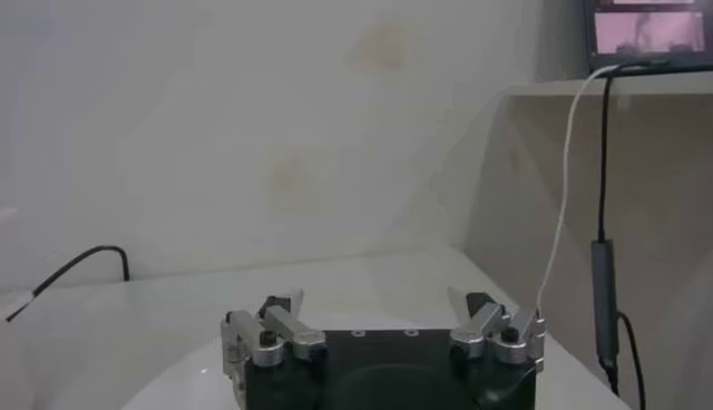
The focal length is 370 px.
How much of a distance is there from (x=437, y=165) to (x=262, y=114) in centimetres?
27.5

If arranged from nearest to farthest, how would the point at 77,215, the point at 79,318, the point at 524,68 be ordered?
the point at 79,318, the point at 77,215, the point at 524,68

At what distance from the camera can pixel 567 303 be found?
0.70 metres

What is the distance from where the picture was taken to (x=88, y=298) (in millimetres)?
501

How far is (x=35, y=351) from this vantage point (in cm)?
39.8

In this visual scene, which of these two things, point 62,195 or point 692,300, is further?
point 692,300

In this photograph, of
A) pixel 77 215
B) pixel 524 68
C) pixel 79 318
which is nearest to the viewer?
pixel 79 318

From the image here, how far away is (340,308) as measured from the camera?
45.8 cm

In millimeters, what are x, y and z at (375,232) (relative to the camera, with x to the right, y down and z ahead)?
(25, 37, 598)

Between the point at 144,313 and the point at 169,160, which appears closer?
the point at 144,313

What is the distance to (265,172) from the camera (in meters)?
0.54

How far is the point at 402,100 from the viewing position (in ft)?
1.79

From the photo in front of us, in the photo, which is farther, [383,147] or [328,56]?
[383,147]

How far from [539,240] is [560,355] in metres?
0.34

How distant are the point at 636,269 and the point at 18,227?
0.99m

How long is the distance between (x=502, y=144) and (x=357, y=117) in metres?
0.24

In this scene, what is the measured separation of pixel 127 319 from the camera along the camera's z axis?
0.45 m

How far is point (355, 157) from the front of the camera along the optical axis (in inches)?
21.95

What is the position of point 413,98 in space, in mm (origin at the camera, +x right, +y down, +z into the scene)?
(79, -164, 548)

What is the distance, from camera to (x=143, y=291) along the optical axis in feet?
1.69

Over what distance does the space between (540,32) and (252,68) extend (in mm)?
430

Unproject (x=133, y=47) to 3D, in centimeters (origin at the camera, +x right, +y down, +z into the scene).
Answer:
(-28.9, -20.6, 46.5)

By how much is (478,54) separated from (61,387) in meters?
0.64
